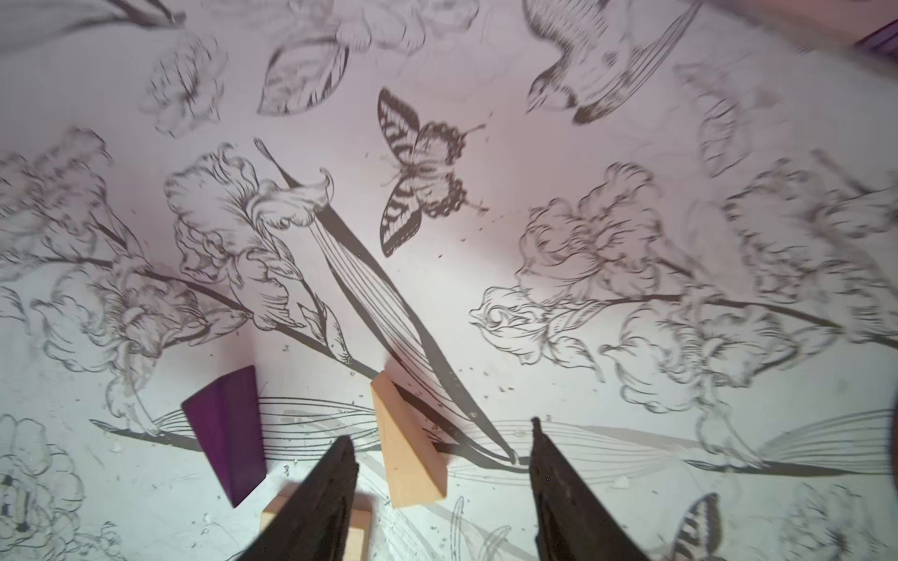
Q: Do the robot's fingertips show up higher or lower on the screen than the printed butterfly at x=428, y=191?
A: lower
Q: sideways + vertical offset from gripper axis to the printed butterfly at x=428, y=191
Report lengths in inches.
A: left: 0.4, then up: 1.7
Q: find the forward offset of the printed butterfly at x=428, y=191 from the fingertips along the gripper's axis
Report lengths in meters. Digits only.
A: 0.133
